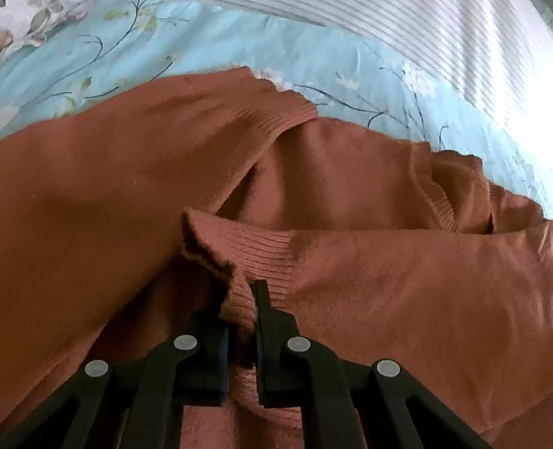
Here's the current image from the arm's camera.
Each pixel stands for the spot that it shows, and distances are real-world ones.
est. distance point column 127, row 246 to point column 377, row 274	5.1 inches
farther of point column 82, row 61 and point column 127, row 246	point column 82, row 61
depth of point column 377, row 274	6.0 inches
straight-line distance point column 266, row 28 to point column 367, row 296	11.3 inches
point column 266, row 28 distance to camera	10.6 inches
camera range to point column 199, row 115	6.8 inches
camera depth of point column 188, row 207	4.9 inches
point column 367, row 296 observed depth	5.8 inches
